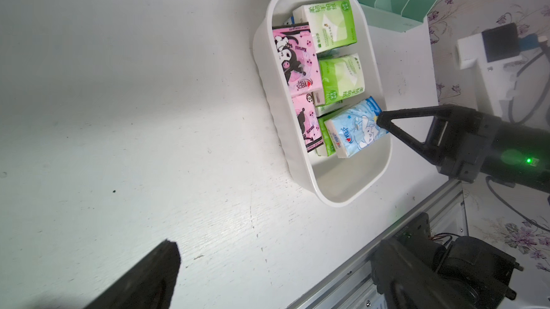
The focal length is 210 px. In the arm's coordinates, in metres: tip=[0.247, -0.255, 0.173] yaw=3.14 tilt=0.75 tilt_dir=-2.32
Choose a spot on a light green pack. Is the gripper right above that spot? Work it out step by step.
Light green pack: at (330, 19)
Where the gripper would land: (200, 187)
Offset right in the image ≈ 0.138 m
Offset up in the image ≈ 0.187 m
Image right, in the arm's axes = (cos(yaw), sin(yaw)) = (cos(3.14), sin(3.14)) = (-1.000, 0.002)
Image up, in the arm's axes = (-sin(yaw), cos(yaw)) = (-0.002, -1.000)
Move = offset right · image right + offset up · image up = 0.138 · (-1.000, 0.002) + 0.187 · (-0.002, -1.000) = (-0.138, -0.187) m
New position = tip + move = (0.247, -0.255) + (-0.138, -0.187) = (0.109, -0.442) m
Distance to move = √((-0.138)² + (-0.187)²) = 0.232 m
Lined up (within 0.02 m)? 0.232 ≥ 0.02, so no
